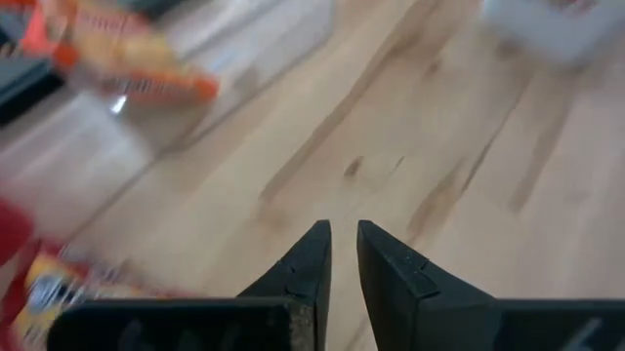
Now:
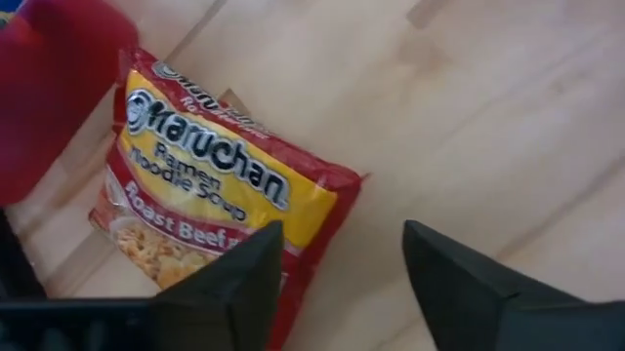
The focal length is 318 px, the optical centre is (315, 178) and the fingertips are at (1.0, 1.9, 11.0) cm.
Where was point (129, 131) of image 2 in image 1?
[29, 312]
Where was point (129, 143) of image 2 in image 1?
[27, 324]
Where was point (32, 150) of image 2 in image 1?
out of view
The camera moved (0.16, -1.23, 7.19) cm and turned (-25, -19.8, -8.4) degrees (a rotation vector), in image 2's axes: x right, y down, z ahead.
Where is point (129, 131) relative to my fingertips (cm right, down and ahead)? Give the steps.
In image 1: (29, 312)
Lens distortion: small
Without the rotation = (29, 312) rotated by (25, 19.8, 8.4) degrees = (191, 129)
Disparity in x = 191 − 129 = 62 px
Pixels from centre = 191 − 315 = -124 px
Depth = (focal length × move right − pixels from centre × move ahead) / disparity = (318 × 0.16 − (-124) × 7.19) / 62 = (50.88 − (-891.56)) / 62 = 942.44 / 62 = 15.2 cm
Right of the camera = (x − centre x) × depth / focal length = (129 − 315) × 15.2 / 318 = -8.9 cm
Down from the camera = (y − centre y) × depth / focal length = (131 − 178) × 15.2 / 318 = -2.2 cm
From the fingertips = (right, down, depth) − fingertips = (-8.9, -2.2, 15.2) − (1.0, 1.9, 11.0) = (-9.9, -4.1, 4.2) cm
Is that point where the fingertips would close? no
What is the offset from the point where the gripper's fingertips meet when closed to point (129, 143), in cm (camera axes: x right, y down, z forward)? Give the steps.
In image 1: (27, 324)
Lens distortion: small
Without the rotation = (27, 324) rotated by (25, 19.8, 8.4) degrees = (191, 137)
Disparity in x = 191 − 129 = 62 px
Pixels from centre = 191 − 315 = -124 px
Depth = (focal length × move right − pixels from centre × move ahead) / disparity = (318 × 0.16 − (-124) × 7.19) / 62 = (50.88 − (-891.56)) / 62 = 942.44 / 62 = 15.2 cm
Right of the camera = (x − centre x) × depth / focal length = (129 − 315) × 15.2 / 318 = -8.9 cm
Down from the camera = (y − centre y) × depth / focal length = (143 − 178) × 15.2 / 318 = -1.7 cm
From the fingertips = (right, down, depth) − fingertips = (-8.9, -1.7, 15.2) − (1.0, 1.9, 11.0) = (-9.9, -3.6, 4.2) cm
Is that point where the fingertips would close? no
